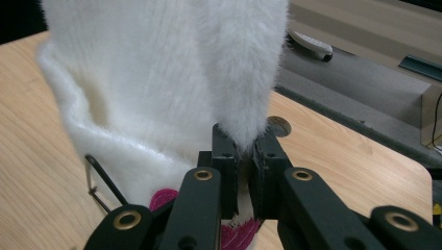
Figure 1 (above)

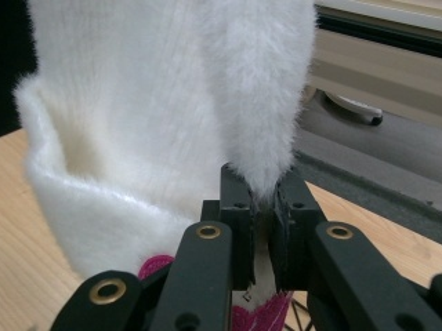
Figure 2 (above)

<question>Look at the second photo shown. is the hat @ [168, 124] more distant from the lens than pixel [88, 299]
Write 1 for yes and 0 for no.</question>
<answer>1</answer>
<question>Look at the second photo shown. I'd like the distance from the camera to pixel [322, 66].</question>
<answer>I'd estimate 136 cm.</answer>
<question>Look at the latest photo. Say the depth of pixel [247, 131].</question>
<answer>Depth: 10 cm.</answer>
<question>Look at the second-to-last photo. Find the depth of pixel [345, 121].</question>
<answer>Approximately 132 cm.</answer>
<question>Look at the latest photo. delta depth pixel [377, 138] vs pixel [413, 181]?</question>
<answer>I'd say 26 cm.</answer>
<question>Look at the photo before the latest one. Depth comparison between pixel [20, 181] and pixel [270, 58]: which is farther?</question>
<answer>I'd go with pixel [20, 181].</answer>
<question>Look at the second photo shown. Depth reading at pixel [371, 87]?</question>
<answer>Approximately 127 cm.</answer>
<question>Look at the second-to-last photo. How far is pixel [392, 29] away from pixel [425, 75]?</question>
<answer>Somewhere around 28 cm.</answer>
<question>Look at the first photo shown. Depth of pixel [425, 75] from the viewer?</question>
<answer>The camera is 108 cm from pixel [425, 75].</answer>
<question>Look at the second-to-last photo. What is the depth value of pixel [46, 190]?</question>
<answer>Pixel [46, 190] sits about 28 cm away.</answer>
